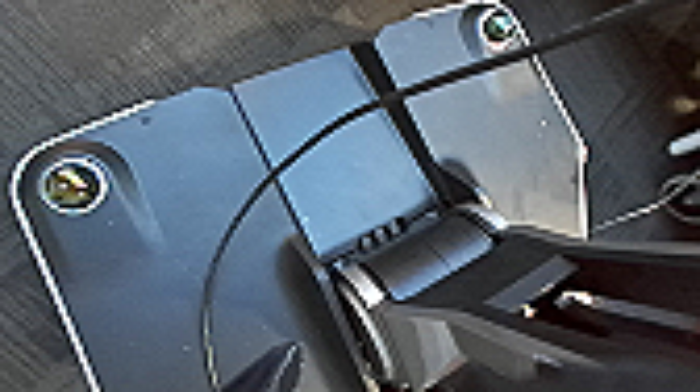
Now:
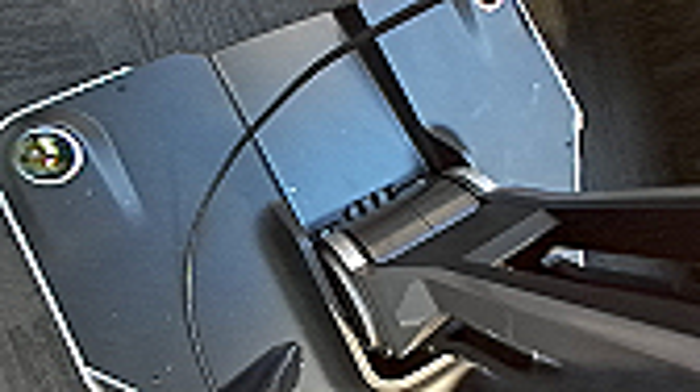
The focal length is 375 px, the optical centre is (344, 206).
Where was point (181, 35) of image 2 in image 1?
hidden
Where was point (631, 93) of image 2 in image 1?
out of view
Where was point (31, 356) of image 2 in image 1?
out of view
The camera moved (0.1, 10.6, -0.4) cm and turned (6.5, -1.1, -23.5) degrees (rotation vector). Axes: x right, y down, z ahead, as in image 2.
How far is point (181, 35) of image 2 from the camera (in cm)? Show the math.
Same point in image 1: hidden, so can't triangulate
Depth by eye ≈ 64.3 cm
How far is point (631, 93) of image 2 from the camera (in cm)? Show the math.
Same point in image 1: out of view, so can't triangulate
Depth by eye ≈ 100.9 cm
